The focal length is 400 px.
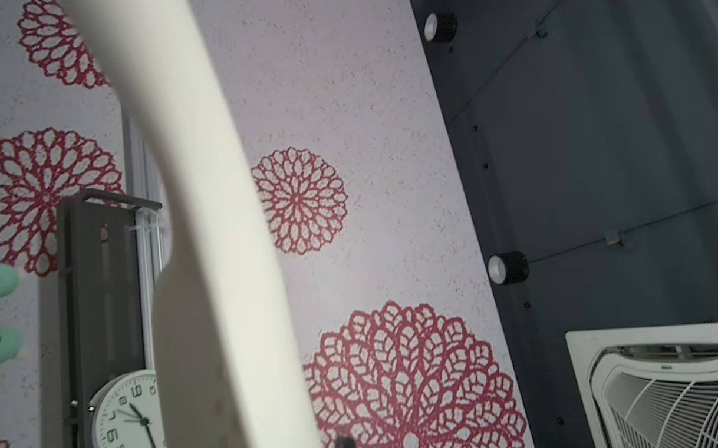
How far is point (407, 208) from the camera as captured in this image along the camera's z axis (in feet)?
2.28

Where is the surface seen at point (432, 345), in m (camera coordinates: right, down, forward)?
(0.113, 0.181, 0.637)

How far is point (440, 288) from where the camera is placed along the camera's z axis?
2.196 feet

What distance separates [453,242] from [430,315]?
12.9 cm

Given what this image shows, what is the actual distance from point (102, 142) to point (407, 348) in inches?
21.98

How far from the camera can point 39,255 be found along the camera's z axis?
50.7 cm

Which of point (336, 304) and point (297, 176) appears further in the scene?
point (297, 176)

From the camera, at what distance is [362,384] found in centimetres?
58.8

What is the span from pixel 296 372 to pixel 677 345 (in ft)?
6.82

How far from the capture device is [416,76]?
0.78 metres

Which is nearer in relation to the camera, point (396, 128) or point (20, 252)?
point (20, 252)

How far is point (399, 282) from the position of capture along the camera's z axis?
2.137ft

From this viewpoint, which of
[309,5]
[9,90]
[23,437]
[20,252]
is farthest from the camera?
[309,5]

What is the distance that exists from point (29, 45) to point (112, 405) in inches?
21.52

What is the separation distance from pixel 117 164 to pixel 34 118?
139 millimetres

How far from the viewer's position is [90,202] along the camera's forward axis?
0.48m

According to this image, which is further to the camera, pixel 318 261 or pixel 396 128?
pixel 396 128

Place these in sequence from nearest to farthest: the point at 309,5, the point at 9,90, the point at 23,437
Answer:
the point at 23,437 < the point at 9,90 < the point at 309,5

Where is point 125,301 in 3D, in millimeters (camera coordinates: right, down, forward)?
(-306, 94, 484)

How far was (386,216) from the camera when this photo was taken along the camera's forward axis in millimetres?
678

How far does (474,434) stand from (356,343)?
22.2 cm

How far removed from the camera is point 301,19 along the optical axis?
742 millimetres

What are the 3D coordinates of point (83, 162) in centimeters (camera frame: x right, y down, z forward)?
(-41.7, -8.6, 55.6)
